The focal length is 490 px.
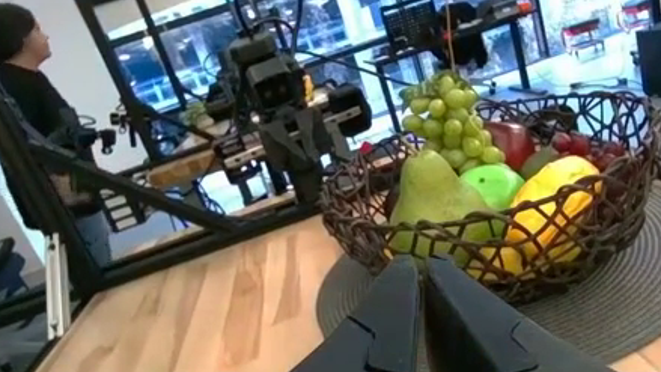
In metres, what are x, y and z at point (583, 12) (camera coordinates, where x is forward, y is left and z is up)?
(3.868, -2.085, 1.429)

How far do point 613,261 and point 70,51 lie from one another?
349.6 cm

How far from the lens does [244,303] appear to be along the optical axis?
572mm

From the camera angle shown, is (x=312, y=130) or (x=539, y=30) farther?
(x=539, y=30)

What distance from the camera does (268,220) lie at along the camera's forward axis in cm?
77.5

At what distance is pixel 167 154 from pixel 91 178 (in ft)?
4.190

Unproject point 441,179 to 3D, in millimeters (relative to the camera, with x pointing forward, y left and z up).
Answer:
(364, -85, 4)

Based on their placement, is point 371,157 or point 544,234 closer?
point 544,234

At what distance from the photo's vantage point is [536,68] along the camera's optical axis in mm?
3951

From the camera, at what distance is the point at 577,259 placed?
0.348 meters

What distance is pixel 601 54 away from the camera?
393.0cm

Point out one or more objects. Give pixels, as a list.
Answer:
- person [15, 59]

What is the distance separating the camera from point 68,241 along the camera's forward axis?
0.739 metres

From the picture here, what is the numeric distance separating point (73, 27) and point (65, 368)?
314.8 centimetres

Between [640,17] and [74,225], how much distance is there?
453.8cm

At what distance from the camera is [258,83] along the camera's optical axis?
57.3 cm

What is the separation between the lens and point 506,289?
361mm

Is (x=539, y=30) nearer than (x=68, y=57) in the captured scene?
No
